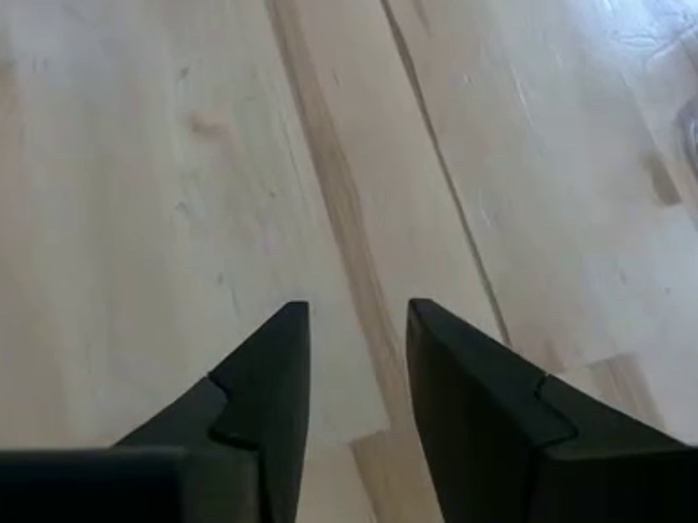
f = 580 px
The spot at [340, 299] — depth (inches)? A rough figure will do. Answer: Approx. 7 inches
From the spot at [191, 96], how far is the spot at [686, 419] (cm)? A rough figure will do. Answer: Approx. 19 centimeters
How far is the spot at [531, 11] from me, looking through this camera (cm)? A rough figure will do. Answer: Approx. 23 centimeters
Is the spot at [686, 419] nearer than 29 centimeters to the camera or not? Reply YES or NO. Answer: YES
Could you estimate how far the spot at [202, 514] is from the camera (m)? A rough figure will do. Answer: Approx. 0.04 meters
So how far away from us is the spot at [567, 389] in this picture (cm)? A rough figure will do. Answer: Approx. 7 centimeters
